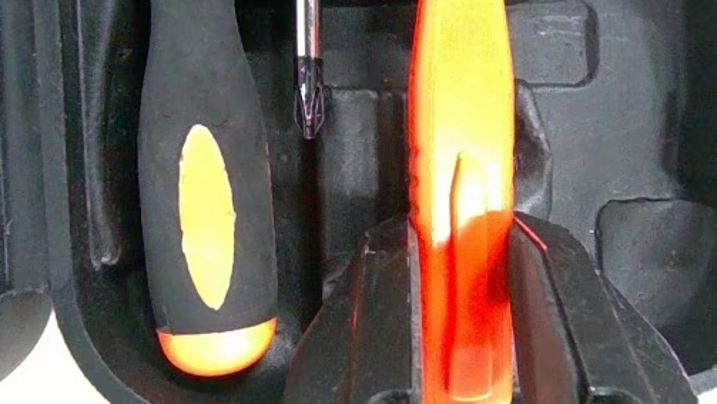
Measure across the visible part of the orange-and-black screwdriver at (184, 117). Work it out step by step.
Real span ≈ 2.0 cm
Endpoints: (140, 121), (261, 112)
Span in the image = √((261 − 140)² + (121 − 112)²) = 121 px
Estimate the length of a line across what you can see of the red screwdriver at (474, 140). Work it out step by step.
Real span ≈ 1.7 cm
Endpoints: (408, 140), (515, 140)
Span in the image = 515 − 408 = 107 px
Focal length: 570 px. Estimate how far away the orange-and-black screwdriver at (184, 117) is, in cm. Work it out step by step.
Depth = focal length × real span ÷ span in the image = 570 × 2.0 ÷ 121 = 9.4 cm
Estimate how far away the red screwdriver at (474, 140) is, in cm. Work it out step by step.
Depth = focal length × real span ÷ span in the image = 570 × 1.7 ÷ 107 = 9.1 cm
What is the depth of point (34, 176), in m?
0.090
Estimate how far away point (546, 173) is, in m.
0.114
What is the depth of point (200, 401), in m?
0.100
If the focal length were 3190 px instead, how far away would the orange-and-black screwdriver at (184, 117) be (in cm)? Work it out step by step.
Depth = focal length × real span ÷ span in the image = 3190 × 2.0 ÷ 121 = 52.7 cm
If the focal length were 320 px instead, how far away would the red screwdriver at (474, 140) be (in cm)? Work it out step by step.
Depth = focal length × real span ÷ span in the image = 320 × 1.7 ÷ 107 = 5.1 cm
